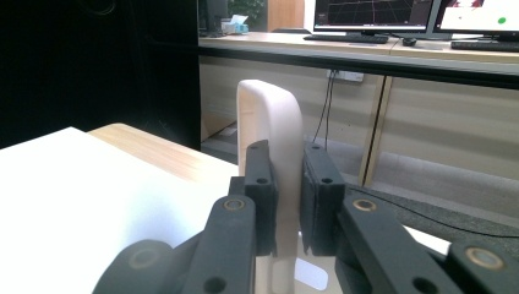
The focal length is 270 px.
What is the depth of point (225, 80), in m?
1.667
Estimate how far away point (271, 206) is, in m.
0.078
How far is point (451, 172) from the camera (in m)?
1.261
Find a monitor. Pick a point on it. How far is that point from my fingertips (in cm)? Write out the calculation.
Where the fingertips would meet: at (280, 161), depth ≈ 11.2 cm
Monitor: at (373, 16), depth ≈ 139.8 cm
Ahead = object depth - fingertip depth = 139.8 - 11.2 = 128.6 cm
Right of the fingertips ≈ 59.9 cm
Down from the fingertips ≈ -69.3 cm
Distance = √(ahead² + right² + down²) = √(128.6² + 59.9² + (-69.3)²) = 157.9 cm
